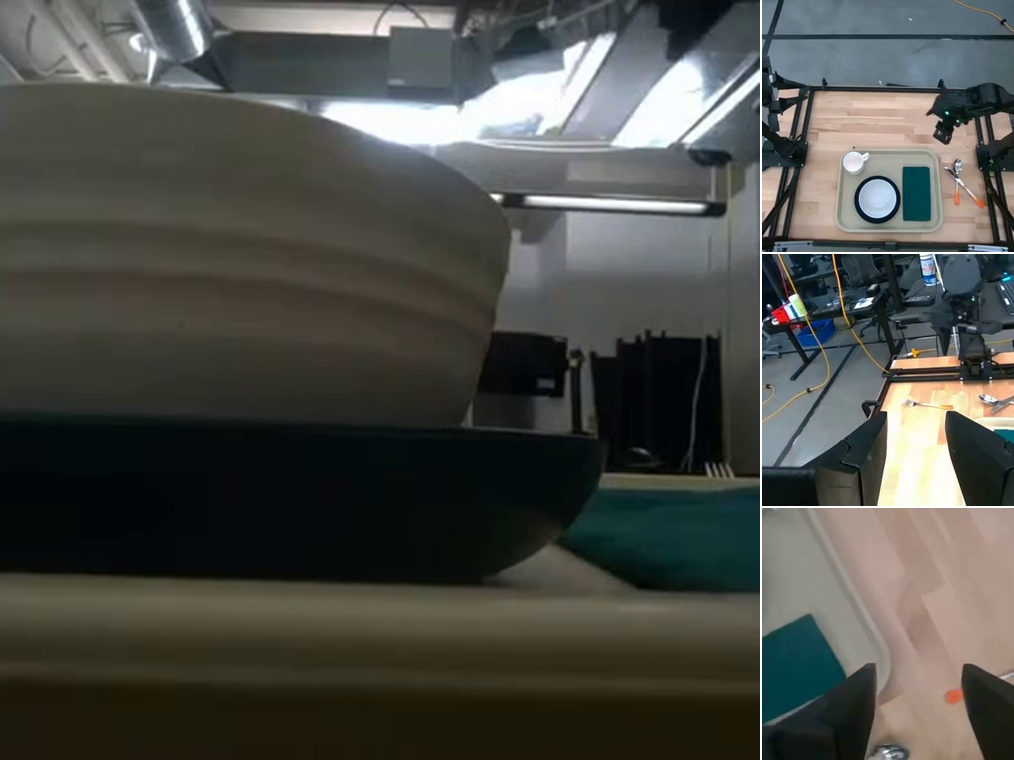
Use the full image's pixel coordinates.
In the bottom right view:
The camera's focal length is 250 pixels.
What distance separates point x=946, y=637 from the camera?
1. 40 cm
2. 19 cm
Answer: 1
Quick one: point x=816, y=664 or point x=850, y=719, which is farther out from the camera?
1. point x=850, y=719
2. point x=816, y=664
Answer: 2
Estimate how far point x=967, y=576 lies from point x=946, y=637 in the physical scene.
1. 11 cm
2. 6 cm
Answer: 1
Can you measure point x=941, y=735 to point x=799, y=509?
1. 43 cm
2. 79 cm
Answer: 1
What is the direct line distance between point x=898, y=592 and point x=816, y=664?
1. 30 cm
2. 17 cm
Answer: 2
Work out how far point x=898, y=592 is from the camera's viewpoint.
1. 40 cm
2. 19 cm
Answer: 1
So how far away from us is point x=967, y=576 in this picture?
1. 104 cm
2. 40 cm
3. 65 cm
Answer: 2
